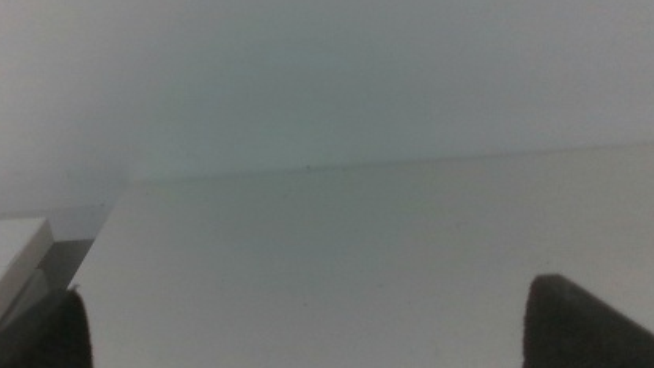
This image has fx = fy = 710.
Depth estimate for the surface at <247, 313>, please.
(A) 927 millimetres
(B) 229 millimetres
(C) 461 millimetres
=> C
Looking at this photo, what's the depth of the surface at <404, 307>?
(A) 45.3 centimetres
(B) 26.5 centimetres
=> A
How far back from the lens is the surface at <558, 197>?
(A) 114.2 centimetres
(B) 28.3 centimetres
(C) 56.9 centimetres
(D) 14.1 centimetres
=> C
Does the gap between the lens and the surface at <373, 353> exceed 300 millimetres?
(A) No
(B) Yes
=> B
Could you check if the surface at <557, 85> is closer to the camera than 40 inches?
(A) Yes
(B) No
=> A
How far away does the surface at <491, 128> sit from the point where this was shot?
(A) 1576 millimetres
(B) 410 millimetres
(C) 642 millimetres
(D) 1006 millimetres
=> C
